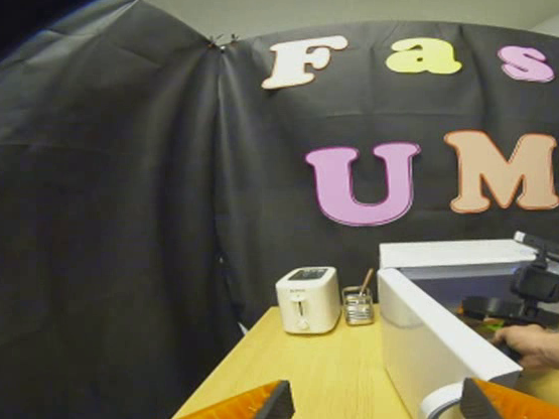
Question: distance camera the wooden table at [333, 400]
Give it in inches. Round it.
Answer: 17 inches

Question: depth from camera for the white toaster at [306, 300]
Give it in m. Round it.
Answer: 0.69 meters

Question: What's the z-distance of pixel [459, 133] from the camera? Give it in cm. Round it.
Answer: 77 centimeters

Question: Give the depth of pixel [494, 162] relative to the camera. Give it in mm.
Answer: 742 millimeters

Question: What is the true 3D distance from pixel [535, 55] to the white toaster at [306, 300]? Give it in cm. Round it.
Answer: 108 centimeters

